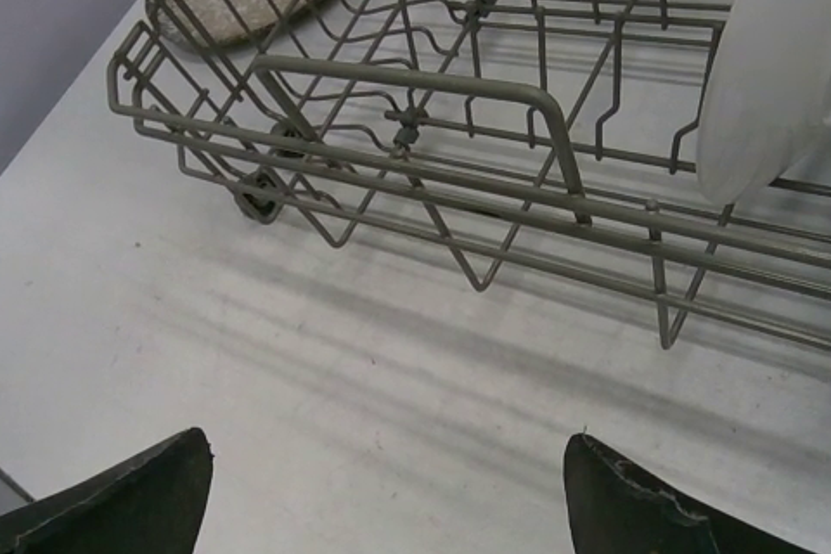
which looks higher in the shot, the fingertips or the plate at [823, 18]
the plate at [823, 18]
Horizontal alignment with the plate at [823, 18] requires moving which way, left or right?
right
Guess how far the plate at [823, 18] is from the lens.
22.8 cm
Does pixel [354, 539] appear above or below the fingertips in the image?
below
